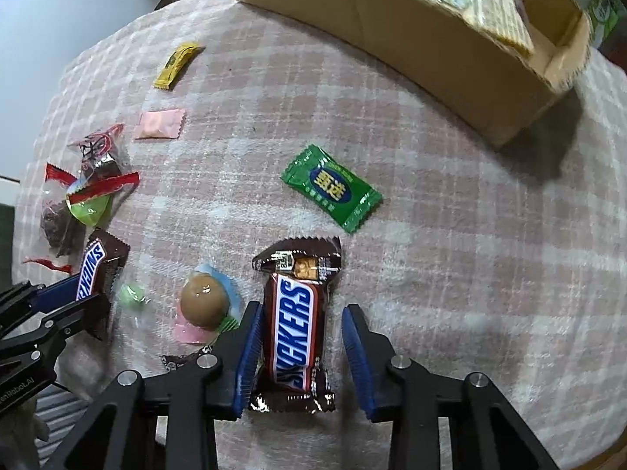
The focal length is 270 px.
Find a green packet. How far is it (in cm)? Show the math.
Location: (314, 174)
Edge pixels: (318, 203), (346, 168)
Size in the image = √((346 - 318)² + (203 - 168)²) = 45 px
Real size ≈ 2.2 cm
Depth = focal length × real size / size in the image = 270 × 2.2 / 45 = 13.2 cm
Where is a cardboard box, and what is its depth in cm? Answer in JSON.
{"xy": [498, 91], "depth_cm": 7.8}
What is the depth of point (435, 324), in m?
0.113
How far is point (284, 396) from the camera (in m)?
0.106
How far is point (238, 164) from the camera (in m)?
0.146
